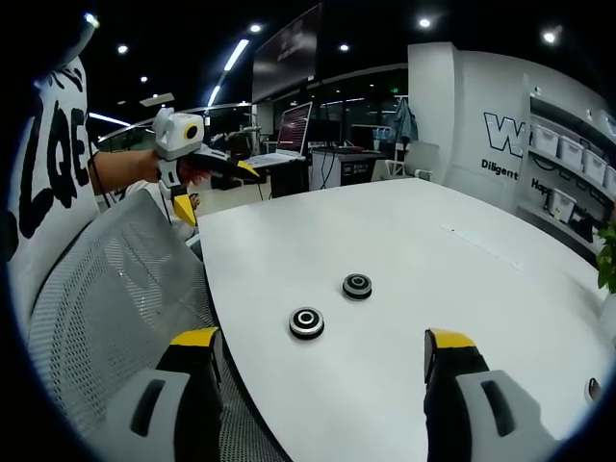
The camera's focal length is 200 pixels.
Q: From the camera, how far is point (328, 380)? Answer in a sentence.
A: Measured from the camera, point (328, 380) is 17.5 centimetres away.
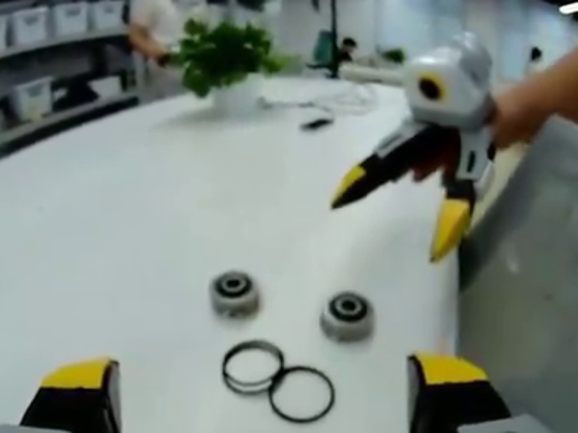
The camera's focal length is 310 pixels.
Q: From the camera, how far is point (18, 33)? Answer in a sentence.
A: Measured from the camera, point (18, 33) is 116.5 centimetres away.
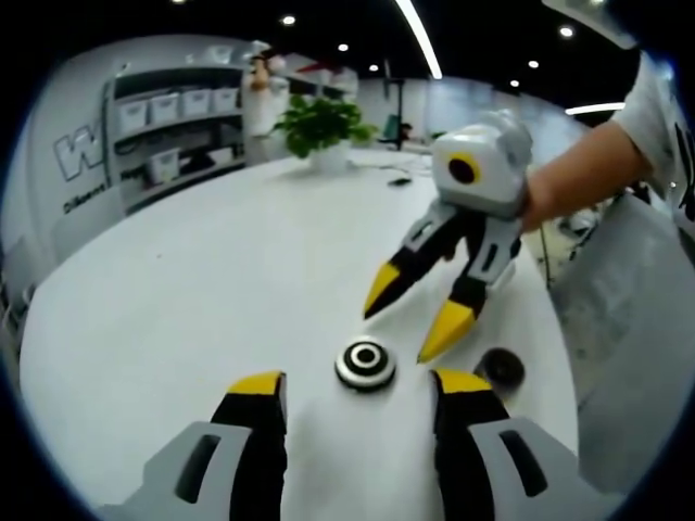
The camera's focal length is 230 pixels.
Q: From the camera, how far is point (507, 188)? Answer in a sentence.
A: Measured from the camera, point (507, 188) is 13.3 centimetres away.
